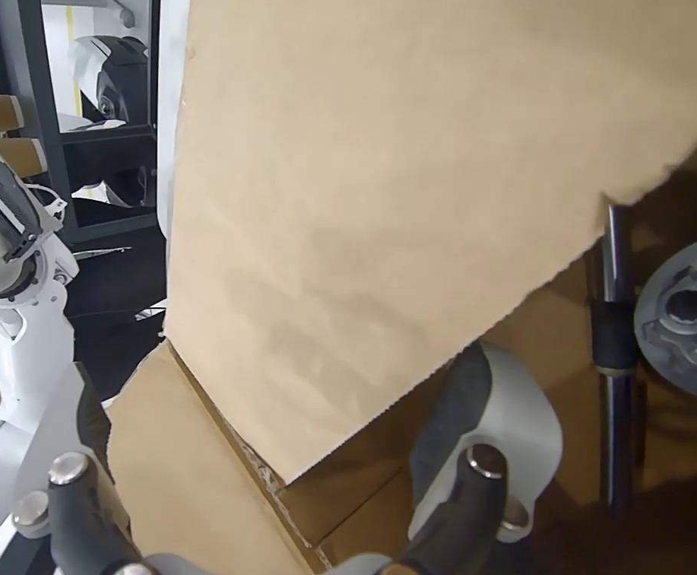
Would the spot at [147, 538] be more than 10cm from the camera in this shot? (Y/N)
Y
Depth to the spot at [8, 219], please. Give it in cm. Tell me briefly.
From the lens, the spot at [8, 219] is about 20.4cm away.
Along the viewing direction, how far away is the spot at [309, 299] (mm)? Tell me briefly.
The spot at [309, 299] appears at a camera distance of 111mm.
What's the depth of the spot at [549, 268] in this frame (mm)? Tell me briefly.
Along the camera's viewing axis, the spot at [549, 268] is 68mm out.
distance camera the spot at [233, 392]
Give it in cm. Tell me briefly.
In camera coordinates, the spot at [233, 392] has a depth of 17.3cm.
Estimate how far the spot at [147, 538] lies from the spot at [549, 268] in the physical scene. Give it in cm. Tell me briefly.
From the spot at [549, 268] to the spot at [147, 538] it is 24.9cm.
